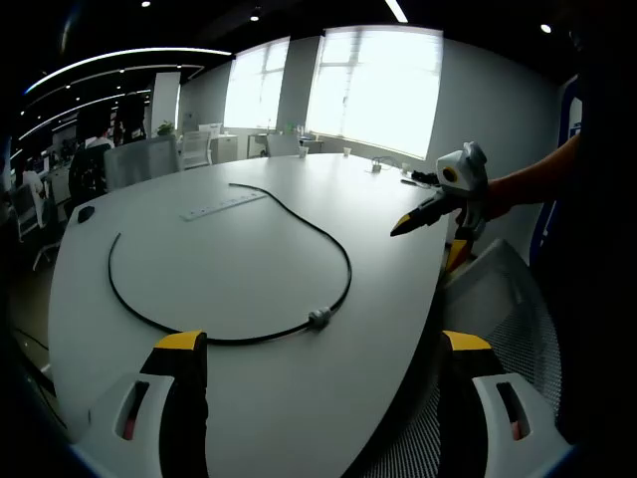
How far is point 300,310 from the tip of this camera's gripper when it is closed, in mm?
200

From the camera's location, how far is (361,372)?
226 millimetres

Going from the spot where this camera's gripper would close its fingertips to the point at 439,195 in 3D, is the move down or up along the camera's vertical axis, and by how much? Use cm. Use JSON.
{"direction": "up", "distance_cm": 13.7}

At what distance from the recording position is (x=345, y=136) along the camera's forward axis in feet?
9.108

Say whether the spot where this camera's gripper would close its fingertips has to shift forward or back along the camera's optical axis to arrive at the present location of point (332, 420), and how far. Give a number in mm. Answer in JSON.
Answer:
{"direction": "forward", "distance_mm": 52}

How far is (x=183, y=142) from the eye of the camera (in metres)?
2.296

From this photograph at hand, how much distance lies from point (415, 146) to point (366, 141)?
0.682 m

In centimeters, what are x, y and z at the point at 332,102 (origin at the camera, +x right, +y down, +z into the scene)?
(16.4, -208.6, 268.0)

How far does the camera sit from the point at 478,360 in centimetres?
6.3

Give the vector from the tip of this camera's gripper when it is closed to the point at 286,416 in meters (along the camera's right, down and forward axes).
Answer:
(-0.042, 0.129, 0.050)

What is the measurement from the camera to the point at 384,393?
0.658 ft

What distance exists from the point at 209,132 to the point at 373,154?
2.433 m

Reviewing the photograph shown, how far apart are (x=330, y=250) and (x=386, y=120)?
2.610 metres

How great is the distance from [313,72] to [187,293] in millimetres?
3604

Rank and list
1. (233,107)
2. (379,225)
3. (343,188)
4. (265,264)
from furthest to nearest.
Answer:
(233,107)
(343,188)
(379,225)
(265,264)

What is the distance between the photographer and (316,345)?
25.7 centimetres

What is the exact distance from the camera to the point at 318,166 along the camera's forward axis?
1.289 m

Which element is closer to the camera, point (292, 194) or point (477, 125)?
point (292, 194)

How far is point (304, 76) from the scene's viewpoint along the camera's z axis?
8.808 ft

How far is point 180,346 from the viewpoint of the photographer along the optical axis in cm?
7.5

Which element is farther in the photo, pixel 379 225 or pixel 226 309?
pixel 379 225

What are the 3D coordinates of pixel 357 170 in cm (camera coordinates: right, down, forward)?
(24.1, -47.3, 135.6)

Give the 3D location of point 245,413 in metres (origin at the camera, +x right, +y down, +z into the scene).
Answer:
(-0.082, 0.185, 0.158)

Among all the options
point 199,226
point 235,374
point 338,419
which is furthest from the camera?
point 199,226

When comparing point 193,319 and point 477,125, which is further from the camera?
point 477,125

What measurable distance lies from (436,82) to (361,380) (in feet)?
9.604

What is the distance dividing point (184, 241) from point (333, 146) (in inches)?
112.95
